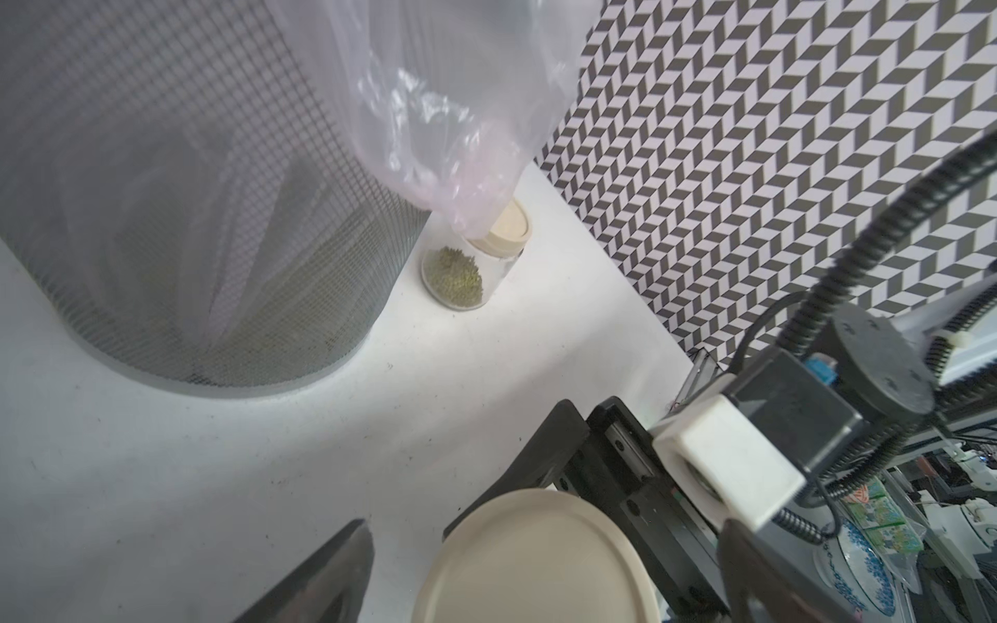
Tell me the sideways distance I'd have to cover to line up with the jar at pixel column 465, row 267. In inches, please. Something like 2 inches left.
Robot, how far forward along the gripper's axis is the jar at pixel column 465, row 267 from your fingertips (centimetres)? 27 centimetres ahead.
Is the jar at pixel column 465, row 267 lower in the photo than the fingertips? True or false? False.
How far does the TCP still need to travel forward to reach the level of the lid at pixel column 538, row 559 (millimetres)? Something like 15 millimetres.
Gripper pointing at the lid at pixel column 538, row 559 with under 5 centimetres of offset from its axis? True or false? True
